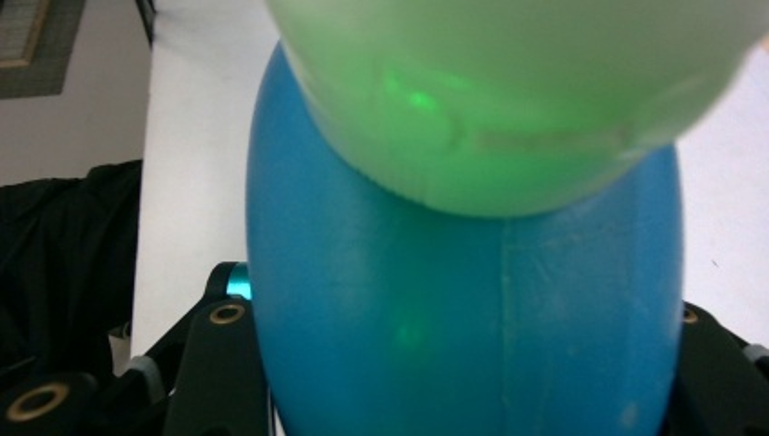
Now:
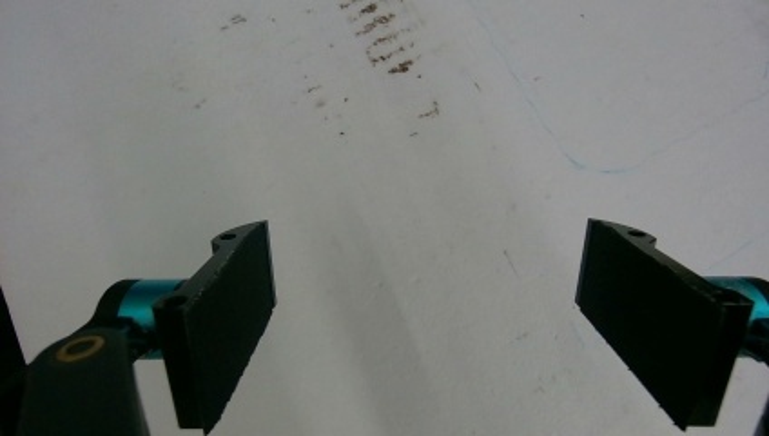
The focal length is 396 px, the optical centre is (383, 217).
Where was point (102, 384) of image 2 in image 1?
on the gripper
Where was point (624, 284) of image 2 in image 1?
on the gripper
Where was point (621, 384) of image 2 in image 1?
out of view
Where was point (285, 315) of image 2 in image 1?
out of view
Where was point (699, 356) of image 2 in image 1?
on the gripper
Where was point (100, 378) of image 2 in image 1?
on the gripper
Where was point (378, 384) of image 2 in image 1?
out of view
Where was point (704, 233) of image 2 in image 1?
out of view
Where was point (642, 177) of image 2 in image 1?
out of view
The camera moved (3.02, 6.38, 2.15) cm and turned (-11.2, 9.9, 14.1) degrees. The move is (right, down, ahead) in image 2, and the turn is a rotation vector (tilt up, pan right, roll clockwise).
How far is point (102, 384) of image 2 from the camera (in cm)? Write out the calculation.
In image 1: it moves with the camera, so can't triangulate
Estimated depth ≈ 5.0 cm
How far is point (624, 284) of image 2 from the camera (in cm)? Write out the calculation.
In image 1: it moves with the camera, so can't triangulate
Estimated depth ≈ 8.5 cm
